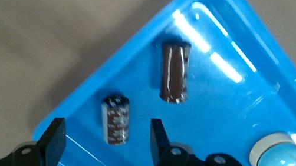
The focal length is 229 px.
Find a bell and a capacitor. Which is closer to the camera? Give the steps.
Bell: pixel (279, 164), depth ≈ 26.5 cm
Capacitor: pixel (115, 119), depth ≈ 23.4 cm
Compare the depths: 23.4 < 26.5
Closer to the camera: capacitor
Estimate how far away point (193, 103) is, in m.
0.266
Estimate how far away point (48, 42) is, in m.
0.235
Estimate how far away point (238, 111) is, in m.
0.273
